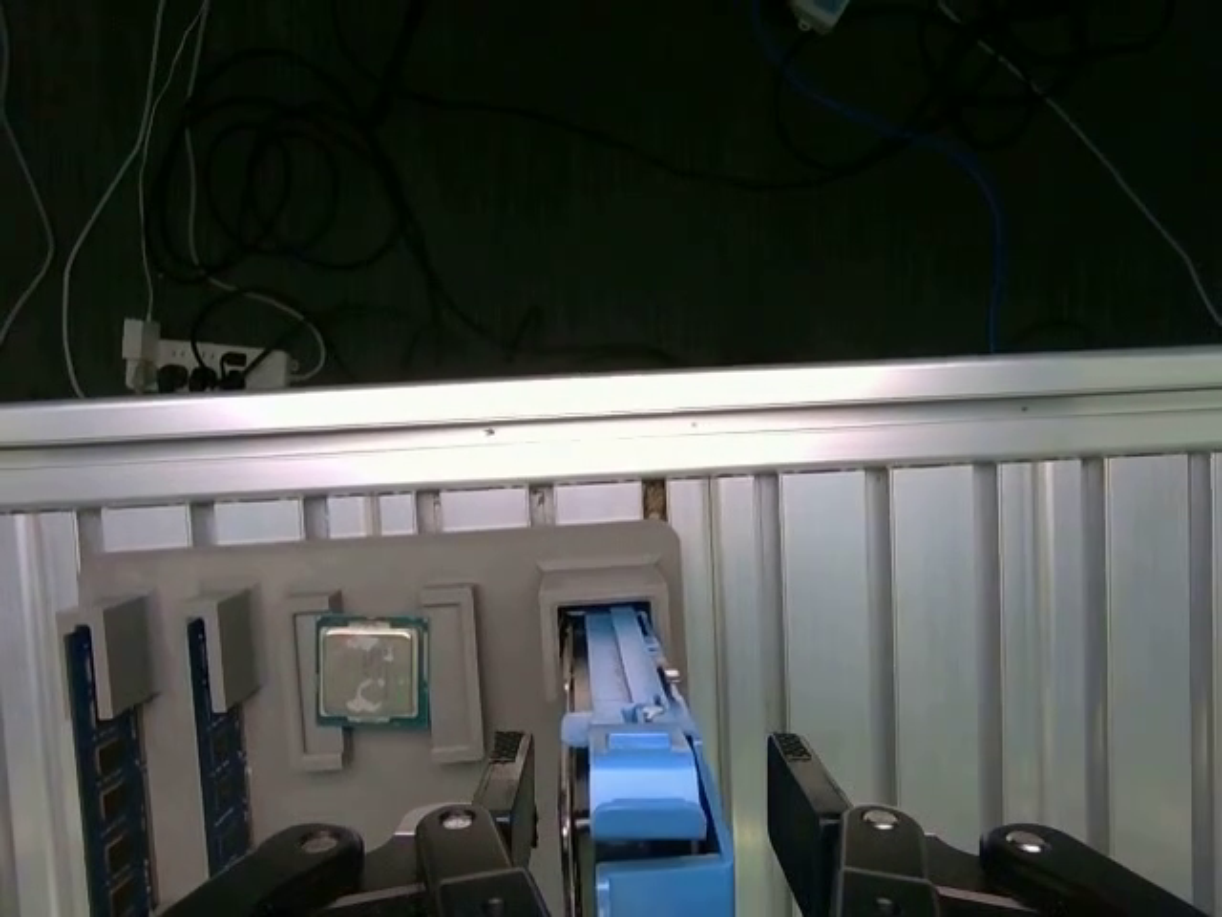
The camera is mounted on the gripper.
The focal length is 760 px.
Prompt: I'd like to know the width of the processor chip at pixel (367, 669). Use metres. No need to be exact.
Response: 0.04

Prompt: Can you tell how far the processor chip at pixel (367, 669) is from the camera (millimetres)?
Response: 247

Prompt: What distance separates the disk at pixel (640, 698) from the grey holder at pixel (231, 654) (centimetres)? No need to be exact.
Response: 15

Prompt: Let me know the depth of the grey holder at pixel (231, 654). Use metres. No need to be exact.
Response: 0.24

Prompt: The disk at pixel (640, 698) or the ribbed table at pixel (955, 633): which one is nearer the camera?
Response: disk

